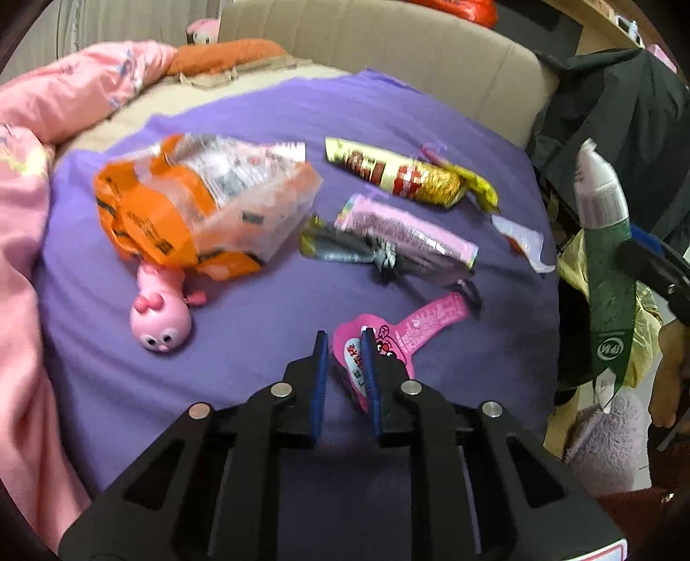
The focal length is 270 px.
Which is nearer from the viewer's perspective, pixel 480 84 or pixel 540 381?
pixel 540 381

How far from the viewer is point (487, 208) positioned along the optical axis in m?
0.234

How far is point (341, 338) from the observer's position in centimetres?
11.7

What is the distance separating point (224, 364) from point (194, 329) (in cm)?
2.9

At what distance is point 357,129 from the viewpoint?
0.347m

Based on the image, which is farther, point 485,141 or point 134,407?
point 485,141

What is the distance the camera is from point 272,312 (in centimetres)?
15.4

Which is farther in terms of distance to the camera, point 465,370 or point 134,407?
point 465,370

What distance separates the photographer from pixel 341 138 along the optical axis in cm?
31.5

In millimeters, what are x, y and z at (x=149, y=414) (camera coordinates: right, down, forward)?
(-99, 72, 95)

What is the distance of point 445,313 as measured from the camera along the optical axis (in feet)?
0.516

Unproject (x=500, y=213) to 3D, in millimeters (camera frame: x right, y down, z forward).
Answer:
(194, -76, 277)

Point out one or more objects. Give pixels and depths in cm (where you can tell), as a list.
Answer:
- pink wrapper (380, 341)
- purple bed sheet (259, 380): 12.6 cm

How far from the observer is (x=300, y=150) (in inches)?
7.93

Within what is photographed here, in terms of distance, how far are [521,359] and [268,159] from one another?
0.823 ft

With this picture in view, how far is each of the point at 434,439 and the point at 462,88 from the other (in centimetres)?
89.2

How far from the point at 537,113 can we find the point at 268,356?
899 mm

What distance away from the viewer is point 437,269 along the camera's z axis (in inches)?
7.30
